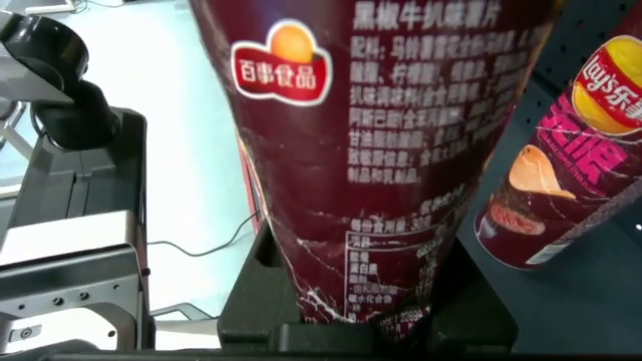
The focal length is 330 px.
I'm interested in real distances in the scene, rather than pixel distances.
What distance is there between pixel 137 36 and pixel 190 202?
1.613m

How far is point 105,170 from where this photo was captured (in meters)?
0.459

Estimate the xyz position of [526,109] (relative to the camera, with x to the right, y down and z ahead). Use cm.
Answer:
(23.6, -8.2, 37.2)

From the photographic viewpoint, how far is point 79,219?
411 mm

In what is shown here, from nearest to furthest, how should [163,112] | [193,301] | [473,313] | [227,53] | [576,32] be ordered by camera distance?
[227,53] → [473,313] → [576,32] → [193,301] → [163,112]

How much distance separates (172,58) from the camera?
84.29 inches

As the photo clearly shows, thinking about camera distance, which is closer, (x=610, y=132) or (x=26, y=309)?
(x=610, y=132)

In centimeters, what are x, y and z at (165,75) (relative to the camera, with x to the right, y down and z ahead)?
(-96.6, -66.0, 203.0)

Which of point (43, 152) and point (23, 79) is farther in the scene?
point (43, 152)

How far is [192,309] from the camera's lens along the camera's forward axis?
978 millimetres

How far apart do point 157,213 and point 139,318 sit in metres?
1.166

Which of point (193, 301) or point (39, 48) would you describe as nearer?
point (39, 48)

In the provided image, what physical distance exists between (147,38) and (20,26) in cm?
230.1

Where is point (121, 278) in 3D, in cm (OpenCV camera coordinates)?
(-24.3, 11.9, 40.0)

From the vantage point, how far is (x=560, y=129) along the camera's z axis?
0.652 feet

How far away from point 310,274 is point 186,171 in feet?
5.336

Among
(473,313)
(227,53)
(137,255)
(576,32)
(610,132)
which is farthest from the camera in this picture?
(137,255)

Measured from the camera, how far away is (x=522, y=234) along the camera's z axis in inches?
9.76

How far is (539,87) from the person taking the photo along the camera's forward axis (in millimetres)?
357

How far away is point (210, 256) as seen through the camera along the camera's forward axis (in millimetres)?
1292

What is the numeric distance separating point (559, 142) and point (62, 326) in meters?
0.486

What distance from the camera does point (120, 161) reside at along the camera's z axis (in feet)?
1.547

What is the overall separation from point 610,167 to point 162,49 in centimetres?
254.5
